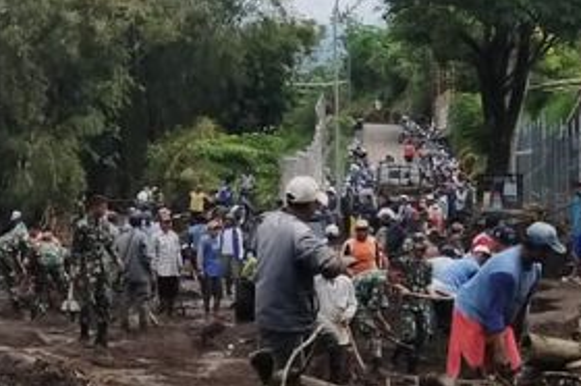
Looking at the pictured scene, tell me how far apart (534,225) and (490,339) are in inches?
33.5

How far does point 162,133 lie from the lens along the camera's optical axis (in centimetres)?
3830

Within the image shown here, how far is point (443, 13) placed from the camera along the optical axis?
27311mm

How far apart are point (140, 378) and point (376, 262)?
10.2 feet

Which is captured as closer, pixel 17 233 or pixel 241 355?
pixel 241 355

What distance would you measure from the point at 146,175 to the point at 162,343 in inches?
769

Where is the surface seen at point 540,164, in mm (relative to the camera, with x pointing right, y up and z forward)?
(5475, 608, 31289)

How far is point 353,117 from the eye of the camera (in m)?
53.1

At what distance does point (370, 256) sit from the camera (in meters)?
15.4

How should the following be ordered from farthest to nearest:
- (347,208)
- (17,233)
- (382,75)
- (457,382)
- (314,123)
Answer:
(382,75) > (314,123) > (347,208) > (17,233) > (457,382)

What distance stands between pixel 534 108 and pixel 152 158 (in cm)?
987

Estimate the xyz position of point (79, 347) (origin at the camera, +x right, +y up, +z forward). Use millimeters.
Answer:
(-2498, -1833, 16669)

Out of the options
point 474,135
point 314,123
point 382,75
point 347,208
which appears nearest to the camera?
point 347,208

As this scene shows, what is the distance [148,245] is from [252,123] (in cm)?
2621

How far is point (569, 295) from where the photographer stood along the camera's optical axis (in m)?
19.3

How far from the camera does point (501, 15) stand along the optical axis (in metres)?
24.9

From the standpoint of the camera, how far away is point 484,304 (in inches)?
350

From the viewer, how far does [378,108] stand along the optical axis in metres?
59.6

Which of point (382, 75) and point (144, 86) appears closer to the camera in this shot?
point (144, 86)

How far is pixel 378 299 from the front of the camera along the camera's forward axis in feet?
48.2

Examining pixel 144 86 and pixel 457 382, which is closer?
pixel 457 382

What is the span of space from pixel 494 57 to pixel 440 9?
5.41ft

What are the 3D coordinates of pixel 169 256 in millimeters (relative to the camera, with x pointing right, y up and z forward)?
(-1702, -887, 19779)
